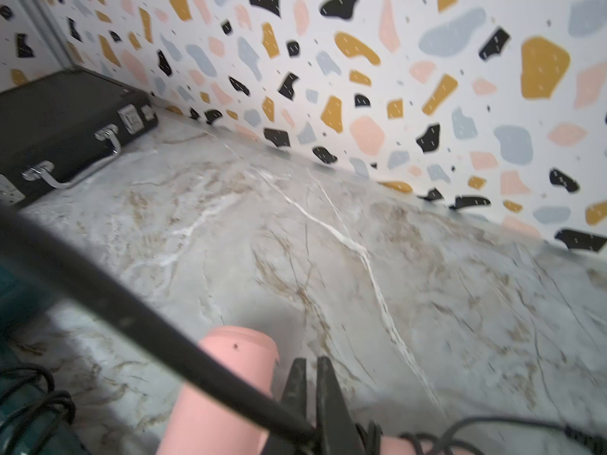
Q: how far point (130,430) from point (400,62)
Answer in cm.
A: 45.9
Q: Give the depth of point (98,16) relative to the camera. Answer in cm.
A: 48.8
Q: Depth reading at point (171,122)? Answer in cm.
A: 51.6
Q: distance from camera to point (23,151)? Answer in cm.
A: 35.8
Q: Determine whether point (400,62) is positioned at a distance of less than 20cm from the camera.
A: no
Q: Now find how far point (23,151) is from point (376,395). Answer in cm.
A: 52.5
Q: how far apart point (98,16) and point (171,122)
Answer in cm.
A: 21.3
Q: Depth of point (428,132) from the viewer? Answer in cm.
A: 35.2
